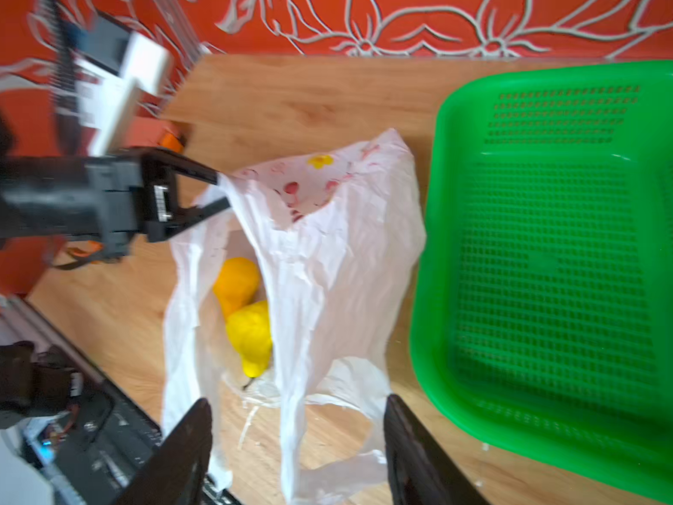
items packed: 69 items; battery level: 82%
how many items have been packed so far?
69 items have been packed so far.
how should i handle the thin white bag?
gently, so it doesn't tear
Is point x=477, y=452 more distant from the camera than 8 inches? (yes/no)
yes
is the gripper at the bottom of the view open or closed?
open
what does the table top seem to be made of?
wood
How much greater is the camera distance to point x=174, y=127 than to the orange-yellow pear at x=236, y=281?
Depth difference is 7.3 inches.
